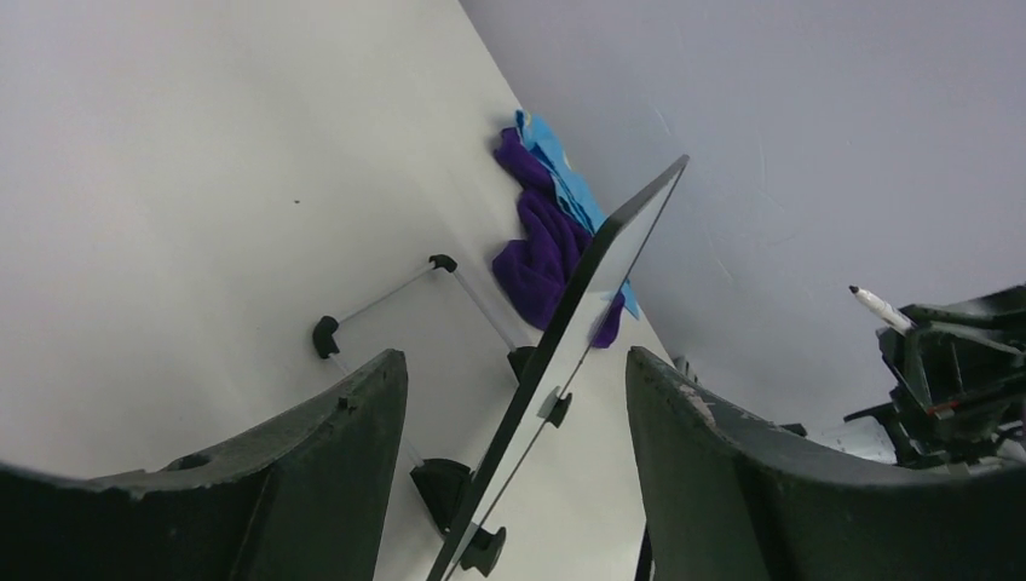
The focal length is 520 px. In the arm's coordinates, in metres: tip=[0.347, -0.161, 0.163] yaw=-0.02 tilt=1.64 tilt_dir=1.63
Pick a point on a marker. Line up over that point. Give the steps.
Marker: pixel (877, 305)
Going straight down, the gripper lands at: (239, 511)
Gap right in the picture ≈ 0.223 m
Gap up in the picture ≈ 0.120 m
Picture right, in the arm's axes = (cos(yaw), sin(yaw)) = (cos(-0.02), sin(-0.02)) = (1.000, -0.020)
Picture up, in the arm's axes = (-sin(yaw), cos(yaw)) = (0.020, 1.000)
Move = gap right × picture right + gap up × picture up = 0.223 × (1.000, -0.020) + 0.120 × (0.020, 1.000) = (0.225, 0.116) m
Goal = tip + move = (0.347, -0.161) + (0.225, 0.116) = (0.572, -0.045) m
Distance to move = √(0.225² + 0.116²) = 0.253 m
Lined up already (within 0.02 m)? 0.253 ≥ 0.02, so no
